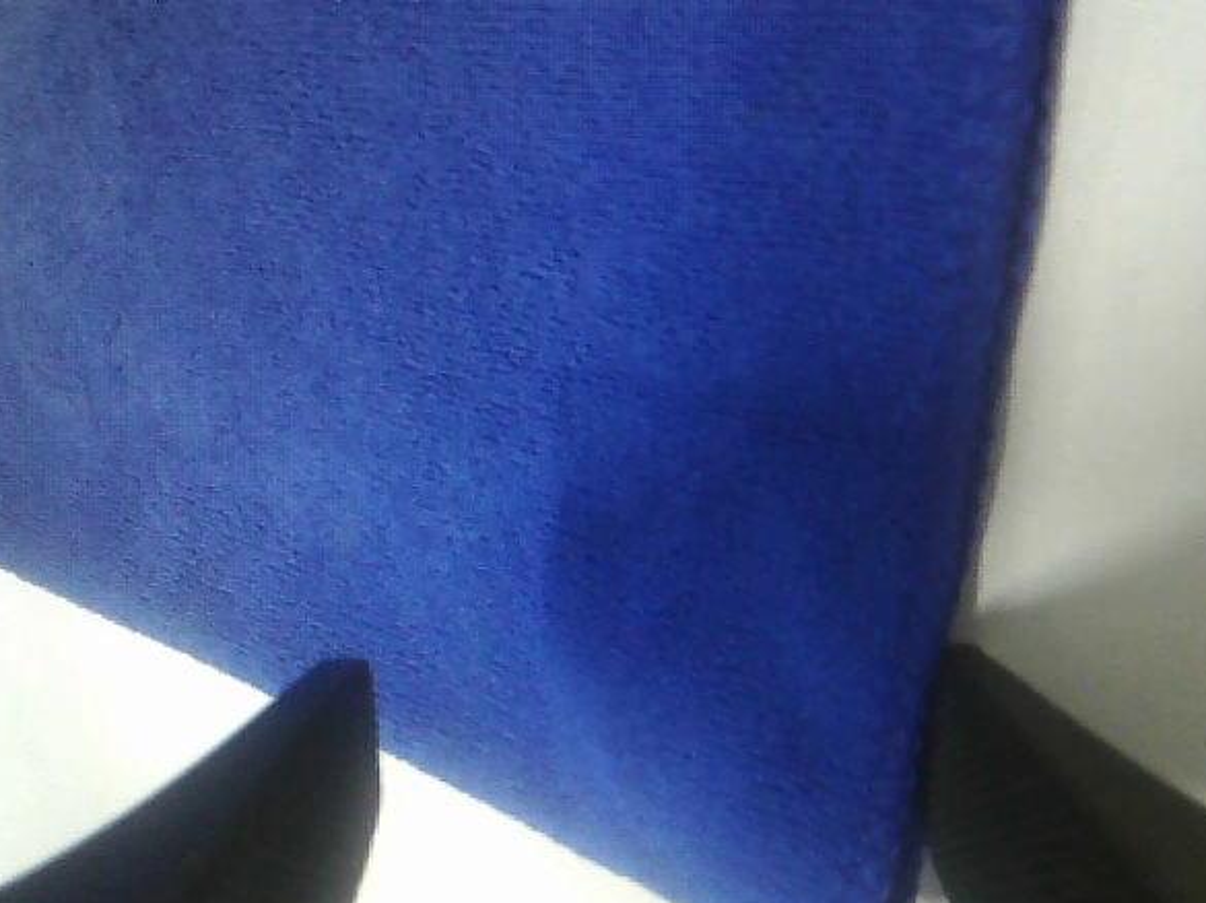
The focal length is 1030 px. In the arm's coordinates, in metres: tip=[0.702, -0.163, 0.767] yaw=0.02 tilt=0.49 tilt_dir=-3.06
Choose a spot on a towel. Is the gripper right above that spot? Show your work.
Towel: at (501, 413)
Where the gripper would land: (680, 684)
Error right in the picture ≈ -0.026 m
Error up in the picture ≈ 0.031 m
Picture right, in the arm's axes = (cos(yaw), sin(yaw)) = (cos(0.02), sin(0.02)) = (1.000, 0.020)
Picture up, in the arm's axes = (-sin(yaw), cos(yaw)) = (-0.020, 1.000)
Move = error right * picture right + error up * picture up = -0.026 * (1.000, 0.020) + 0.031 * (-0.020, 1.000) = (-0.027, 0.030) m
New position = tip + move = (0.702, -0.163) + (-0.027, 0.030) = (0.675, -0.133) m
Distance to move = sqrt((-0.027)^2 + 0.030^2) = 0.040 m
Lined up (within 0.02 m)? 0.040 >= 0.02, so no
